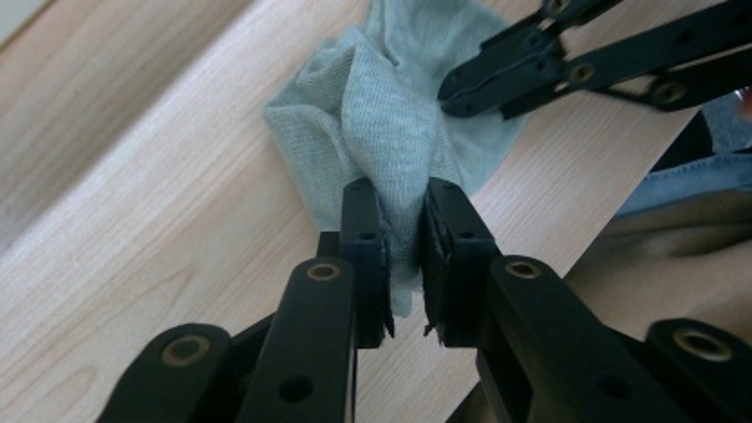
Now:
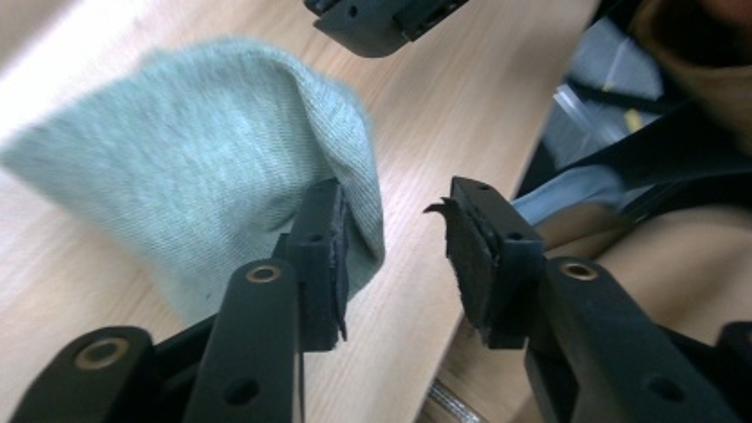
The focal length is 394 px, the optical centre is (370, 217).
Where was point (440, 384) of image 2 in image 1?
hidden
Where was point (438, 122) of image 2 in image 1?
hidden
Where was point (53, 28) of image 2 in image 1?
out of view
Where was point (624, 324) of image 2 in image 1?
on the gripper
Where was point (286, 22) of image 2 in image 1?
out of view
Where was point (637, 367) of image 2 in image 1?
on the gripper
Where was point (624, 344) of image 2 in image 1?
on the gripper
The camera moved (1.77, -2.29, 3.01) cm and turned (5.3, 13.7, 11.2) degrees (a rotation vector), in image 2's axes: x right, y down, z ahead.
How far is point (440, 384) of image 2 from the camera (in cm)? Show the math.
Match in image 1: hidden, so can't triangulate
Depth ~ 18.7 cm
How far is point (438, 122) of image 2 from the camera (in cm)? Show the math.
Match in image 1: hidden, so can't triangulate
Depth ~ 17.5 cm
